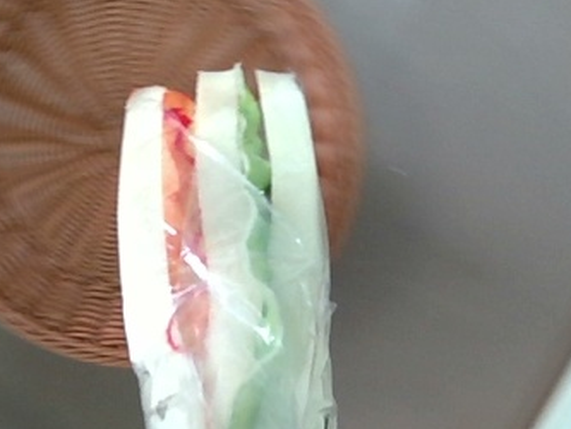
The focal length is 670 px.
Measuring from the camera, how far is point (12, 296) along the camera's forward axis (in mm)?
449

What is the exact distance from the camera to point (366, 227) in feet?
1.532

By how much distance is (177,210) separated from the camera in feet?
0.474

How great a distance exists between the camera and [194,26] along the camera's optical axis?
42.6 cm

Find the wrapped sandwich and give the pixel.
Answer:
(225, 294)

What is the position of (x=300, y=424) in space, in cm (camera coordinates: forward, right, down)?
(13.0, 0.3, 4.0)

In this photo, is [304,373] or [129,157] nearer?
[304,373]

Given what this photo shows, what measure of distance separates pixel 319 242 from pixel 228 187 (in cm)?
2.3

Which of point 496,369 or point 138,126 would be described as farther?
point 496,369

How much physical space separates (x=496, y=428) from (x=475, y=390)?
35mm

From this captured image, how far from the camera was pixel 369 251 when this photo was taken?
18.56 inches

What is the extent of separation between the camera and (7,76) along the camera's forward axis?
1.447ft

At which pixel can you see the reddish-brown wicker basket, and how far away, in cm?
(35, 124), 45.3 cm

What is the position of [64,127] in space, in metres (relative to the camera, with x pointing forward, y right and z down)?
(0.453, -0.152, -0.060)

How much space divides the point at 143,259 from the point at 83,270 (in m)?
0.357

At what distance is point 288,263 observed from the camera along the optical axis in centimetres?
14.1

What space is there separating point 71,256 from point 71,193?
0.046 m

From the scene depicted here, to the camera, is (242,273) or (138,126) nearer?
(242,273)

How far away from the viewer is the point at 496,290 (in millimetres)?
473
